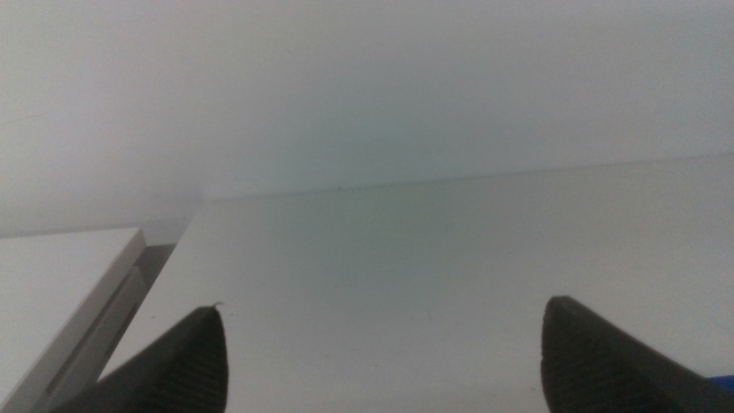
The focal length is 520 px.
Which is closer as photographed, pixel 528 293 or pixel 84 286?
pixel 528 293

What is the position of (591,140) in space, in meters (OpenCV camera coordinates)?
(0.273, -0.081, 0.634)

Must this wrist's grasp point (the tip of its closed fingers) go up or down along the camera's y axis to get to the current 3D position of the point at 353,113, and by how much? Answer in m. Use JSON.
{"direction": "up", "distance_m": 0.141}

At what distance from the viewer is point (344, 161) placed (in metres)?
0.634

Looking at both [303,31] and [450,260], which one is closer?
[450,260]

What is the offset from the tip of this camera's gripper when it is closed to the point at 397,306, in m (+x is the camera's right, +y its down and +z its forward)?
(0.022, 0.052, 0.312)

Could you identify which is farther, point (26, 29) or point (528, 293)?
point (26, 29)

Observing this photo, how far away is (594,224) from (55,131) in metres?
0.605

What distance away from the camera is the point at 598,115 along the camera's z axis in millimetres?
620

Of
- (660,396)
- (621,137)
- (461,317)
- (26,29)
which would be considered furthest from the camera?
(621,137)

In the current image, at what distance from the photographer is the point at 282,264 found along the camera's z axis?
50.7 cm

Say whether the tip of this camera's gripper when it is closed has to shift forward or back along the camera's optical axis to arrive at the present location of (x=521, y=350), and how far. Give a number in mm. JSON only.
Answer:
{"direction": "forward", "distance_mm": 255}

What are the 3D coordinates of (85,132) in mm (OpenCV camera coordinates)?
(-327, -87, 609)

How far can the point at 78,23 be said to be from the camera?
21.77 inches

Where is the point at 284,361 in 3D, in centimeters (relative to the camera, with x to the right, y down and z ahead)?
(-6.0, 11.5, 38.5)

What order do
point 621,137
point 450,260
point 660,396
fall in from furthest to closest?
point 621,137
point 450,260
point 660,396

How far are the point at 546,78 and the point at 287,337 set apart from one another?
1.350 ft

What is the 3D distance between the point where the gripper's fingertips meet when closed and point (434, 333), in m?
0.291

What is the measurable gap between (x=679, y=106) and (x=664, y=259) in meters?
0.256

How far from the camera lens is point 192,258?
53.5 cm

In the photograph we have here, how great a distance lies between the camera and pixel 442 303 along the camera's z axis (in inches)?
16.97

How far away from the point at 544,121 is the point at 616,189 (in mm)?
113

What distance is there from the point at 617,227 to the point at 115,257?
51.4 centimetres

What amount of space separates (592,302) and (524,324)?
6.2 cm

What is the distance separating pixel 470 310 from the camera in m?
0.419

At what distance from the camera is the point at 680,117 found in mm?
625

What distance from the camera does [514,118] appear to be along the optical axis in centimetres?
61.7
